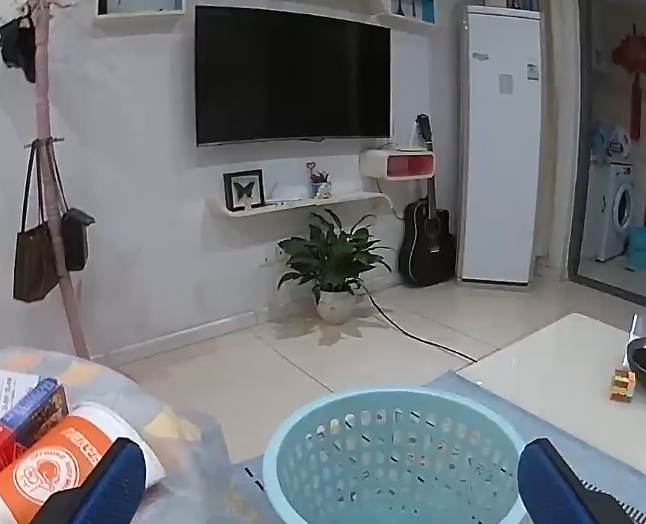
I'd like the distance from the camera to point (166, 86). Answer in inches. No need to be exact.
Around 70 in

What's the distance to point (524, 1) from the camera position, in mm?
Around 2441 mm

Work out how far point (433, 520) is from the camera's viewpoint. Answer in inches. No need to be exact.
Around 21 in

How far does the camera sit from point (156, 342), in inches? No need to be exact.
Around 77 in

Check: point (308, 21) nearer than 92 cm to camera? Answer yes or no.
No

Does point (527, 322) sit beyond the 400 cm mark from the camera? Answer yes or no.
No

